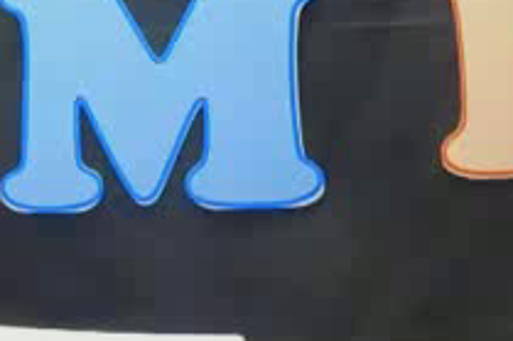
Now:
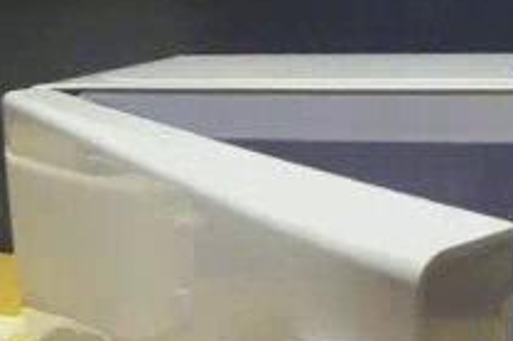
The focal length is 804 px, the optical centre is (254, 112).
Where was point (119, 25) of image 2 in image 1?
out of view
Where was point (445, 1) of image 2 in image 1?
[83, 244]
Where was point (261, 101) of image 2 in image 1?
out of view
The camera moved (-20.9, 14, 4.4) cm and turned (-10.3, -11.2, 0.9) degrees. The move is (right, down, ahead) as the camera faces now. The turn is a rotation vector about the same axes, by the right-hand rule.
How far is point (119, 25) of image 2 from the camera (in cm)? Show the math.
Match in image 1: out of view, so can't triangulate
Depth ~ 89.5 cm
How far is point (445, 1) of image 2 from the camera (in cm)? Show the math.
Match in image 1: (83, 244)
Lens distortion: too large to triangulate
Depth ~ 80.3 cm
